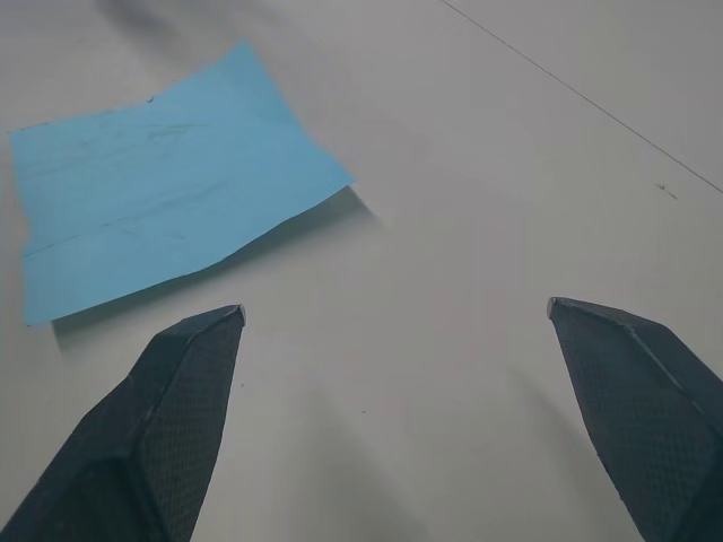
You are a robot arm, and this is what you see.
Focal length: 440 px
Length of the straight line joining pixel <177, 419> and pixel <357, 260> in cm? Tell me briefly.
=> Approximately 12.8 centimeters.
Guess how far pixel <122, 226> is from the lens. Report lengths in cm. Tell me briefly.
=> It's about 19.2 centimeters away.
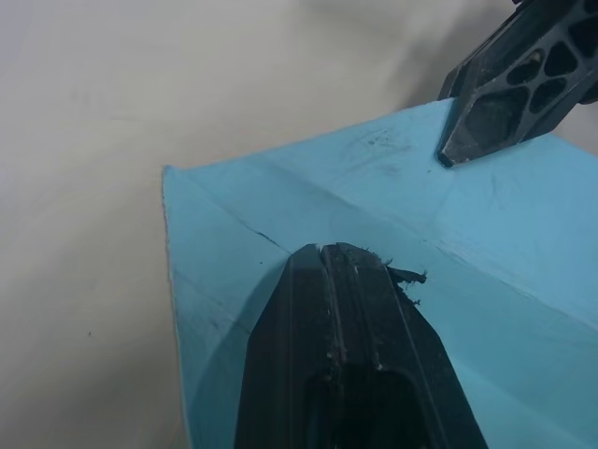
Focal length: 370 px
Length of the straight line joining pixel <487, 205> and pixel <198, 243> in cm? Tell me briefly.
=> Approximately 8.6 centimeters.
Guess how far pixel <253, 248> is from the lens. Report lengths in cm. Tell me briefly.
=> It's about 9.6 centimeters away.
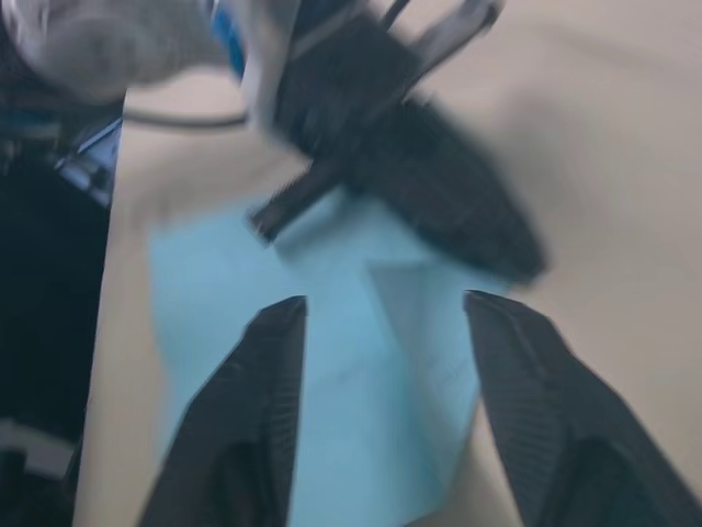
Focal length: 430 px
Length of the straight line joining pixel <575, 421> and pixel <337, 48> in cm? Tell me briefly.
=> Approximately 13.6 centimeters.
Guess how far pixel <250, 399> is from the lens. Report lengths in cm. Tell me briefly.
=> It's about 6.3 centimeters away.
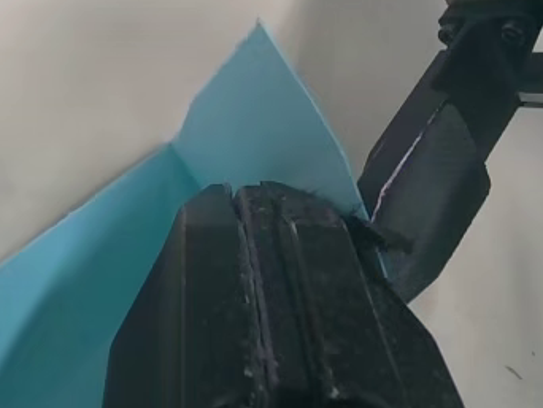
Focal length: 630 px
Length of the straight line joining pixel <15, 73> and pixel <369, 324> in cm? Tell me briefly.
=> Approximately 8.3 centimeters.
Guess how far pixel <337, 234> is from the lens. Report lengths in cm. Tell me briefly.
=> It's about 7.2 centimeters away.
